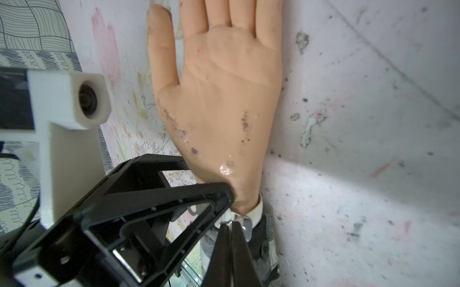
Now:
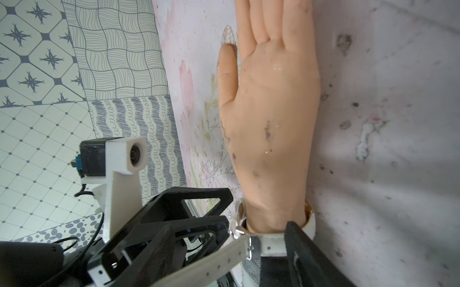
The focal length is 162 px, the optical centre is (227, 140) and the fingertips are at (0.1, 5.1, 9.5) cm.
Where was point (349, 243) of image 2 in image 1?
[288, 209]
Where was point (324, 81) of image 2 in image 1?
[281, 74]
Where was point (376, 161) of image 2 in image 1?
[315, 148]
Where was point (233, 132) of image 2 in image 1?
[191, 123]
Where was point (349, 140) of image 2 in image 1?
[297, 129]
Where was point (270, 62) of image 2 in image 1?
[244, 52]
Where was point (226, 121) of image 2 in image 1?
[175, 111]
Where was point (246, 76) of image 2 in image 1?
[204, 59]
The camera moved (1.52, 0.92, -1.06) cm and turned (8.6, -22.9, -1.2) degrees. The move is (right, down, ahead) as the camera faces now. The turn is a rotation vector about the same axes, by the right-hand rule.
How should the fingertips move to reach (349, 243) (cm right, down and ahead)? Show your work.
In image 1: (288, 209)
Lens distortion: small
With the camera's turn undone = (288, 209) rotated by (-8.6, 22.9, 1.2) degrees = (391, 271)
Disparity in x = 391 - 349 = 42 px
Pixels from centre = 391 - 227 = 164 px
Depth = (focal length * move right - pixels from centre * move ahead) / disparity = (162 * 1.52 - 164 * (-1.06)) / 42 = (246.24 - (-173.84)) / 42 = 420.08 / 42 = 10.0 cm
Right of the camera: about 7.6 cm
Down from the camera: about 6.0 cm
From the fingertips = (right, down, depth) - fingertips = (7.6, 6.0, 10.0) - (0.1, 5.1, 9.5) = (7.5, 0.9, 0.5) cm
Between the fingers? no
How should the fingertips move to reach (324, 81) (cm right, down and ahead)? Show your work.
In image 1: (281, 74)
Lens distortion: small
With the camera's turn undone = (281, 74) rotated by (-8.6, 22.9, 1.2) degrees = (365, 90)
Disparity in x = 365 - 324 = 41 px
Pixels from centre = 365 - 227 = 138 px
Depth = (focal length * move right - pixels from centre * move ahead) / disparity = (162 * 1.52 - 138 * (-1.06)) / 41 = (246.24 - (-146.28)) / 41 = 392.52 / 41 = 9.6 cm
Right of the camera: about 5.7 cm
Down from the camera: about -3.3 cm
From the fingertips = (right, down, depth) - fingertips = (5.7, -3.3, 9.6) - (0.1, 5.1, 9.5) = (5.6, -8.4, 0.1) cm
Between the fingers? no
